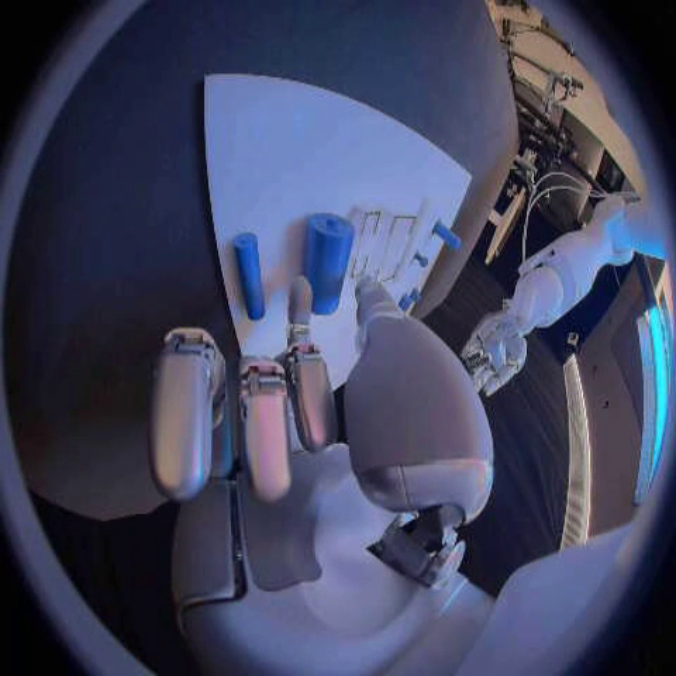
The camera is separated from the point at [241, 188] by 86 millimeters.
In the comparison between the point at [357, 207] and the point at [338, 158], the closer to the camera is the point at [338, 158].
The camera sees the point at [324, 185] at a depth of 118 millimeters.
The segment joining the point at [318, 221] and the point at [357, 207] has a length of 52 millimeters.
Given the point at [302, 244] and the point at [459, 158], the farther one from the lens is the point at [459, 158].
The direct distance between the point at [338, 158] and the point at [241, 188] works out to 69 millimeters.
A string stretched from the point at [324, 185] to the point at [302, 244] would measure 40 millimeters.
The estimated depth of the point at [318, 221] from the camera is 118 millimeters.
